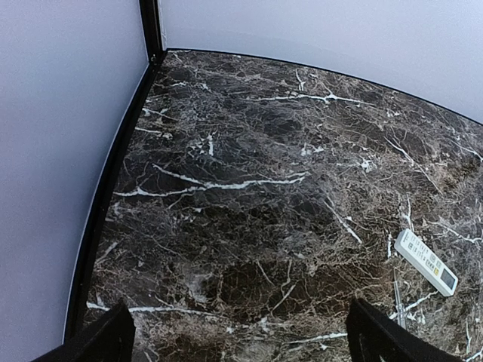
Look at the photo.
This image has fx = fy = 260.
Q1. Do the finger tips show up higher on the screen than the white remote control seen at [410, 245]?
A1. No.

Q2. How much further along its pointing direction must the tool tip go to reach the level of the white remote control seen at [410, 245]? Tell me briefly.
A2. About 196 mm.

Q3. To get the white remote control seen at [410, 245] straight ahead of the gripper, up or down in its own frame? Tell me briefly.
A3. It's down in the gripper's frame.

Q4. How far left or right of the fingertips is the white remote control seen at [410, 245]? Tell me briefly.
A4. Estimate: 262 mm to the right.

